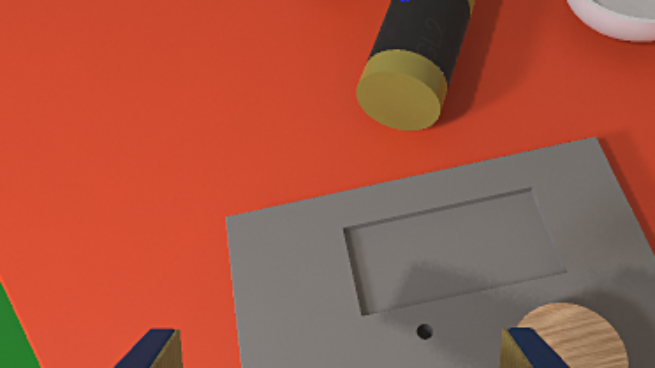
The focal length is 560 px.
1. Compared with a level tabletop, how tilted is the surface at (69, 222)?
~0°
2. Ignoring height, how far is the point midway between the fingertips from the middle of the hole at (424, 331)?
~0.05 meters
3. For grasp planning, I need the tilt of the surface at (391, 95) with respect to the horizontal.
~90°
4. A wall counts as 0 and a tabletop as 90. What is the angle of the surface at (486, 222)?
~90°
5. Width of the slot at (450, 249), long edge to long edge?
~0.05 meters
